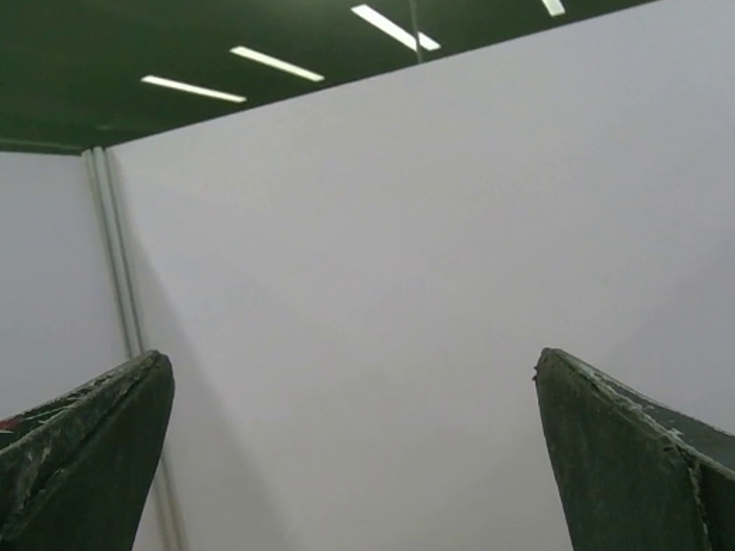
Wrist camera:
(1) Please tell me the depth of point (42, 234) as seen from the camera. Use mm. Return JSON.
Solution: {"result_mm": 963}
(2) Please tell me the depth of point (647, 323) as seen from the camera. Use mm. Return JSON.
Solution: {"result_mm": 747}
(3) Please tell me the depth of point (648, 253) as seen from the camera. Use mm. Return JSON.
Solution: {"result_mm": 735}
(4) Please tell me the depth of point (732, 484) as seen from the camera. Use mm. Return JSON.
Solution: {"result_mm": 72}
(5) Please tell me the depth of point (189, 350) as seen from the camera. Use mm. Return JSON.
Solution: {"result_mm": 1080}
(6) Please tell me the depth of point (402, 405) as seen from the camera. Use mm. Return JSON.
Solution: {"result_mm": 911}
